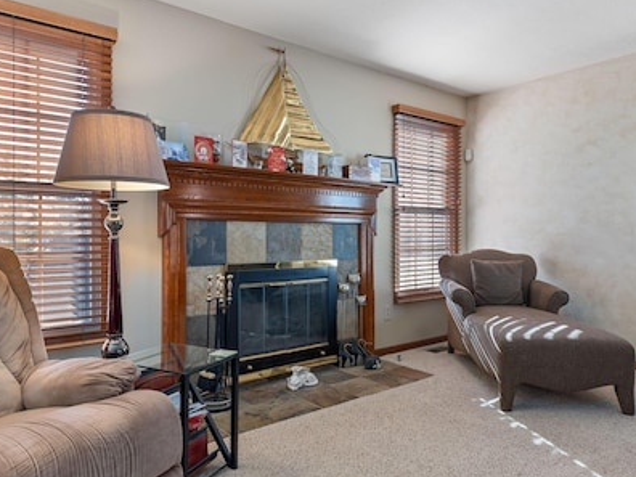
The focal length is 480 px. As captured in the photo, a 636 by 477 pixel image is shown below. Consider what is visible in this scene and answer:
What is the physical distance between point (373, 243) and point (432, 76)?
1658 millimetres

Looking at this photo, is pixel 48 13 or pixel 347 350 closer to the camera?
pixel 48 13

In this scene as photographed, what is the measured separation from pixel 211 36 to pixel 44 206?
1.58 m

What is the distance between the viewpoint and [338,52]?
390cm

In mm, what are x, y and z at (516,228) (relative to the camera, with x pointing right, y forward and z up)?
(1920, 4685, 90)

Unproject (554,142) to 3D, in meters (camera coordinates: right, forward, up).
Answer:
(2.14, 4.39, 0.87)

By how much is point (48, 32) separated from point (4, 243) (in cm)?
118

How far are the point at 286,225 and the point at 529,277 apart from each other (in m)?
2.17

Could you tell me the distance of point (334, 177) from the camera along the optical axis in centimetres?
378

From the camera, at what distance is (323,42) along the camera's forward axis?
12.1ft

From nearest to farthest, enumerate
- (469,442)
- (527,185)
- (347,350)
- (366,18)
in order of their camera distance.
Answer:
(469,442), (366,18), (347,350), (527,185)

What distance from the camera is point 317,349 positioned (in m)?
3.81

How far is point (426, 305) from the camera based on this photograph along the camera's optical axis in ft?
15.4

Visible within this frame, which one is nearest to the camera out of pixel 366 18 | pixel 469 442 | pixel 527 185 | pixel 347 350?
pixel 469 442

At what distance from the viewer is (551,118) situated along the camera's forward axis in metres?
4.42

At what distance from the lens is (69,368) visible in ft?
5.62

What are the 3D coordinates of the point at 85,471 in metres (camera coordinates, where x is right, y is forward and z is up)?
(-0.65, 1.33, -0.66)

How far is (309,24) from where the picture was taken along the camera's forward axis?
134 inches

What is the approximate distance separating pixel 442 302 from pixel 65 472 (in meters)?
4.03

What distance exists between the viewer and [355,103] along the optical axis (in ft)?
13.6

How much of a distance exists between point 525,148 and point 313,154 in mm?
2216

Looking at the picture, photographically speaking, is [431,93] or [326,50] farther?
[431,93]

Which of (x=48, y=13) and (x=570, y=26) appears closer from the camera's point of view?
(x=48, y=13)
